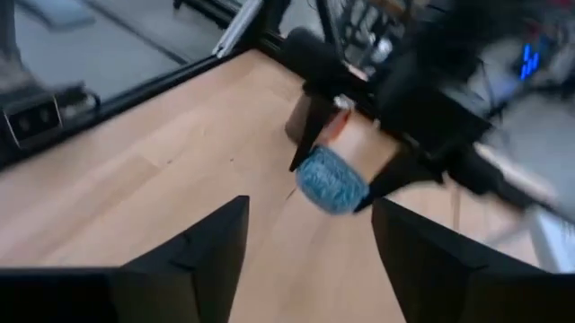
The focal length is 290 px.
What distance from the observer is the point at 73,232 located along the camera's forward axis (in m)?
0.254

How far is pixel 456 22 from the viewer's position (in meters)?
0.183

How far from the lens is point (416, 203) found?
1.521 feet

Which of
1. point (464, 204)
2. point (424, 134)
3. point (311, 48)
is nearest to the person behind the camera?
point (424, 134)

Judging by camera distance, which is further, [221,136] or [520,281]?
[221,136]

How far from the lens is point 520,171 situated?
0.658 meters

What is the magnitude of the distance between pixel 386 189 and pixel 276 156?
19.9 centimetres

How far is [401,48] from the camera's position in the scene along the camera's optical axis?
0.690ft

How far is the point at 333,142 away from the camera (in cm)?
49.0

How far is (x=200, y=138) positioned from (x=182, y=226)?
13.1 centimetres

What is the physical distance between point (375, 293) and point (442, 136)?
22.5 centimetres

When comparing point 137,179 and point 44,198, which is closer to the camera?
point 44,198

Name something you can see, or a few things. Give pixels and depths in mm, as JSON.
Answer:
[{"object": "blue holder", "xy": [331, 179], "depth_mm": 239}]

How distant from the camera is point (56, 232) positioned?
0.816 feet

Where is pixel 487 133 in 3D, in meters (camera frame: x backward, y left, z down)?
(-0.166, -0.115, -0.016)

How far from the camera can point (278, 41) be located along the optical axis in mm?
624

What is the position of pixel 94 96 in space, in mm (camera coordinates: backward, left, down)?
(-343, 228, -77)

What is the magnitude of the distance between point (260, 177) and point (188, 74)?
0.714 feet
